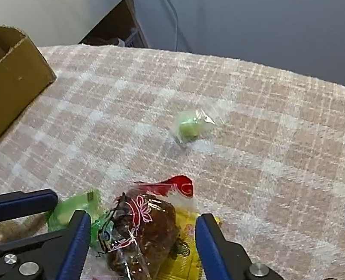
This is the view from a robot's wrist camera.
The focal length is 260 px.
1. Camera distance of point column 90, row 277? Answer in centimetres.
It's 14.1 cm away.
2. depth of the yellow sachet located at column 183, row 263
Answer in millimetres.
Its depth is about 130 mm.
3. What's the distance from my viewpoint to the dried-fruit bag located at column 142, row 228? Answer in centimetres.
About 12.1 cm.
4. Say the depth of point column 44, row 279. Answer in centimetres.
6.5 cm or so.
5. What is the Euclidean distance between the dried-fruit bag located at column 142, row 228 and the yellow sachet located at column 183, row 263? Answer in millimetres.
About 32 mm apart.
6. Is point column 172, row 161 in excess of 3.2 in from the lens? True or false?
True.
